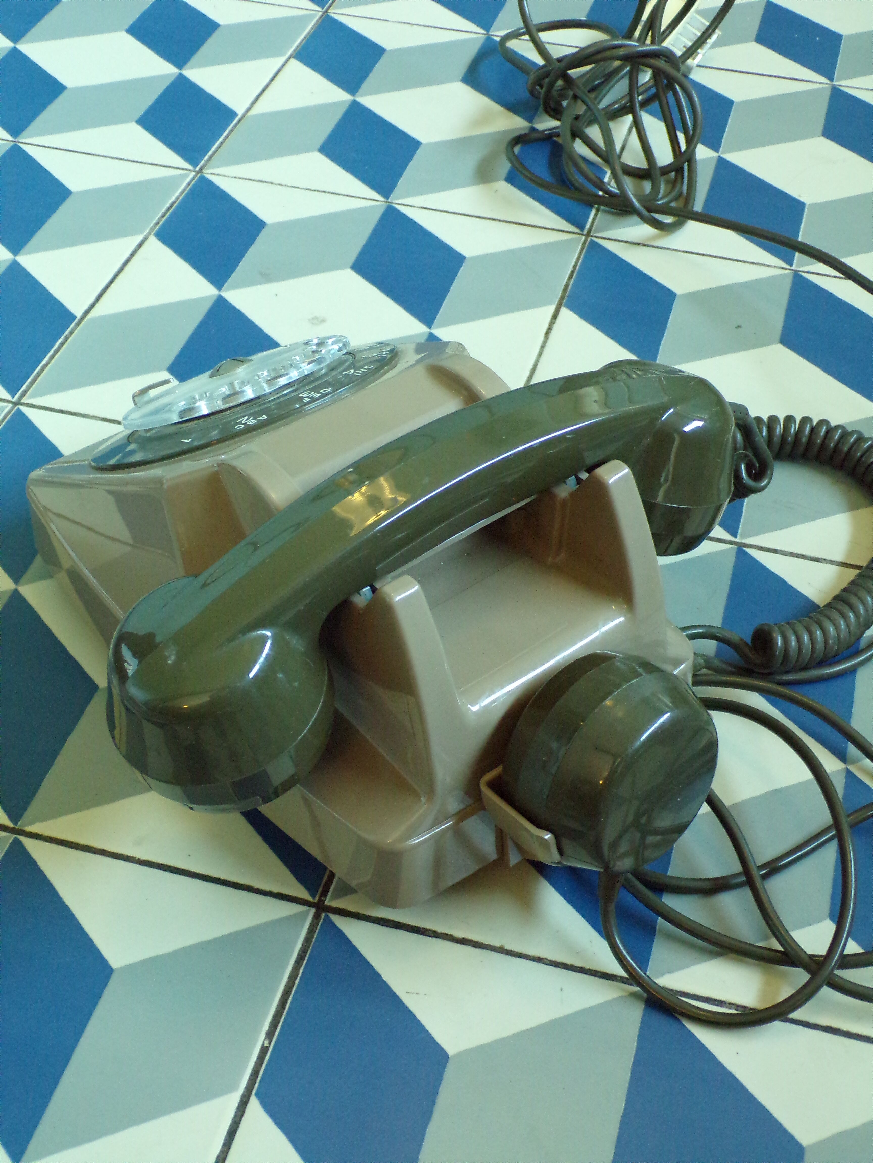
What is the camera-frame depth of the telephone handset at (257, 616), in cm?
41.1
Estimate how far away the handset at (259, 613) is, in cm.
41.1
